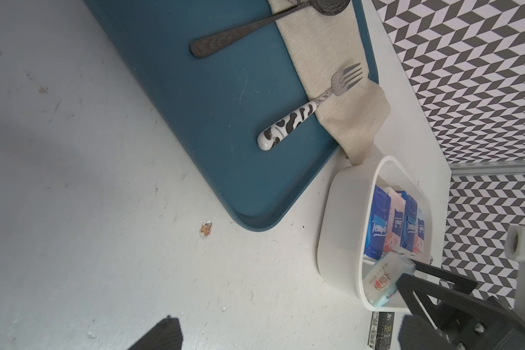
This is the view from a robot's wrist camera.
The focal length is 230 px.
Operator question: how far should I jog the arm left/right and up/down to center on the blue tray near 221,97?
0.044m left, 0.062m up

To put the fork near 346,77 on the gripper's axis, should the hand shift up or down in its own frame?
Up

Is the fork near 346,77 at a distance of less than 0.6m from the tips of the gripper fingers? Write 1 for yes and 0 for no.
1

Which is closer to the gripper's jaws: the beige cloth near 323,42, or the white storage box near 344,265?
The white storage box

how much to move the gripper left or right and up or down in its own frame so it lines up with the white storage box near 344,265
0.073m right, 0.094m down

